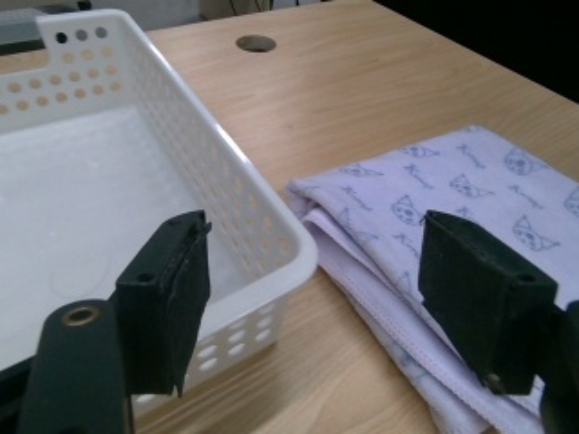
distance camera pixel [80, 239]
About 9.8 inches from the camera.

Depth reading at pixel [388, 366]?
Depth: 8.5 inches.

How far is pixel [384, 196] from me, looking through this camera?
It's 10.6 inches away.

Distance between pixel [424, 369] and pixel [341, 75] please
The distance is about 13.2 inches.

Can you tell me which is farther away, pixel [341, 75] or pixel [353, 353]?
I think pixel [341, 75].

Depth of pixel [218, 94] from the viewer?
About 15.3 inches.

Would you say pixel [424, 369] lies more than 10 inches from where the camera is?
no

